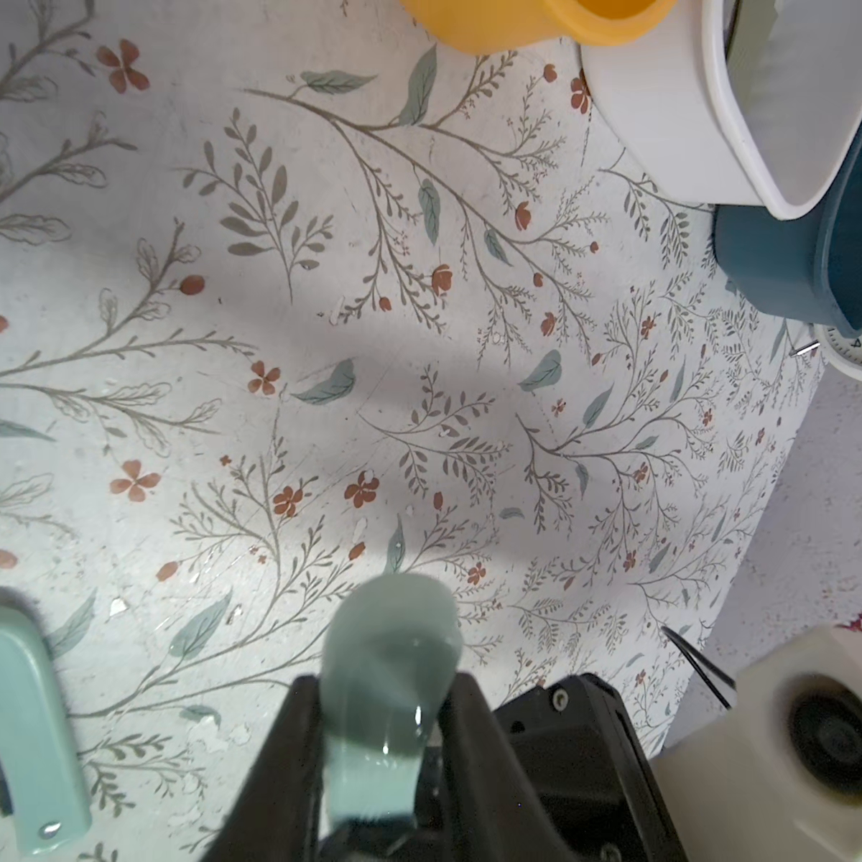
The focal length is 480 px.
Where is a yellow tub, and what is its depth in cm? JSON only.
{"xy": [516, 31], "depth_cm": 14.4}
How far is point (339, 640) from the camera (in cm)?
7.6
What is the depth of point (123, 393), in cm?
15.3
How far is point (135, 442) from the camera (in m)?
0.16
